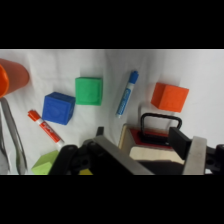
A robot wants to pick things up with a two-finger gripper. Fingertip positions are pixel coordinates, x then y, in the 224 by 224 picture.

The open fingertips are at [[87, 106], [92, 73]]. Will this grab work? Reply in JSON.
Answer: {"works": true}

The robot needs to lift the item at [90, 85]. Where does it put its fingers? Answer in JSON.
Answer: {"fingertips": [[74, 90], [106, 91]]}

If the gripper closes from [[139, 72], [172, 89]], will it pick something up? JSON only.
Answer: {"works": false, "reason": "finger_hits_object"}

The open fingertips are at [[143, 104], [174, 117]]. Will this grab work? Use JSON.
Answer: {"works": false, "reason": "slips"}

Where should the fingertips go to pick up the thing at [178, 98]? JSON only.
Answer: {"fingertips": [[152, 108], [182, 84]]}

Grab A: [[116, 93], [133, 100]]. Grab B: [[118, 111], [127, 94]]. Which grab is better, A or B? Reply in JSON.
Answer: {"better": "A", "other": "too_narrow"}

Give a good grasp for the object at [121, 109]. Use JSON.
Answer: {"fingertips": [[119, 92], [132, 97]]}

